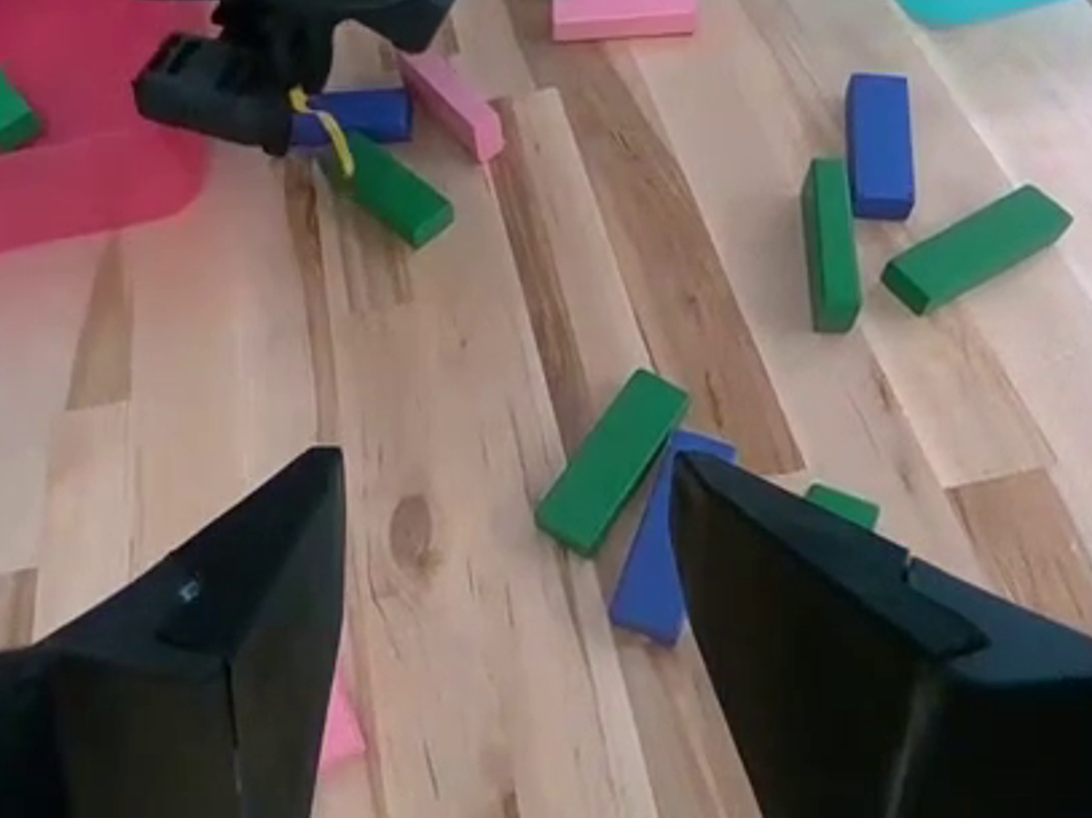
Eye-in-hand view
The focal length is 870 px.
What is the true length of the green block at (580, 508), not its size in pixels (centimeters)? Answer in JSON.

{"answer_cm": 7.6}

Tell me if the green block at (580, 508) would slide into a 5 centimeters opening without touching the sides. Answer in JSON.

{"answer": true}

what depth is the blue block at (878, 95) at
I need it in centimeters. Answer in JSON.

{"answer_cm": 40.1}

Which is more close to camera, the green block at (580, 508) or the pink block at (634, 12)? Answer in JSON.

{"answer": "green block"}

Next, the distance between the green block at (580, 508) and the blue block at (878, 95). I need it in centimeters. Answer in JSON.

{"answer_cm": 24.4}

